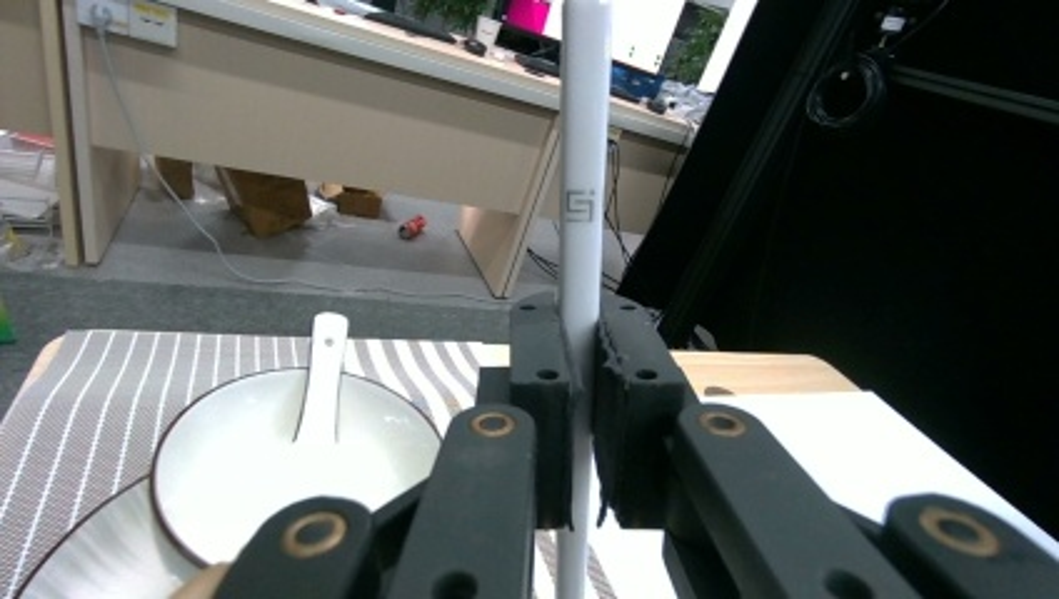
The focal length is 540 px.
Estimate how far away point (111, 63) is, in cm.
120.5
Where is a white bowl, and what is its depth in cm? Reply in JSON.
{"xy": [248, 470], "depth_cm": 22.9}
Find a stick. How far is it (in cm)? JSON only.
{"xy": [583, 150], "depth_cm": 8.9}
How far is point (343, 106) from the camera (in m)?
1.42
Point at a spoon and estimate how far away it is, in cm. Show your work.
Position in the image: (320, 375)
Edges: (315, 442), (333, 314)
Apparent size = √((333 - 315)² + (442 - 314)²) = 129 px
Real size ≈ 6.7 cm
Distance = focal length · real size / apparent size = 540 · 6.7 / 129 = 28.0 cm
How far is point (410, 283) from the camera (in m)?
1.89
